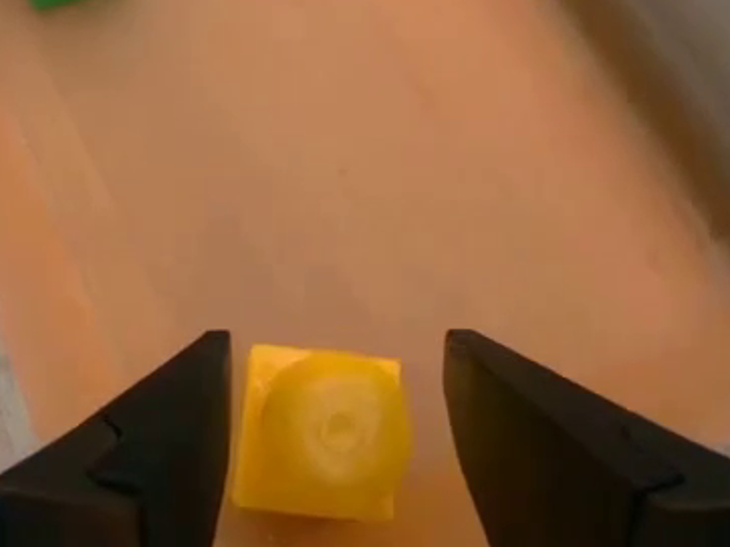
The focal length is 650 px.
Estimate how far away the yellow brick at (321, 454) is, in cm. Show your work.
True span ~ 2.9 cm
Opposite edges: (314, 518), (333, 349)
Apparent span = sqrt((333 - 314)**2 + (518 - 349)**2) = 170 px
Distance from the camera = focal length * true span / apparent span = 650 * 2.9 / 170 = 11.1 cm
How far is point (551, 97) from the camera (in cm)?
19.6
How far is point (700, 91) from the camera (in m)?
0.174
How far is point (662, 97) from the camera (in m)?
0.186
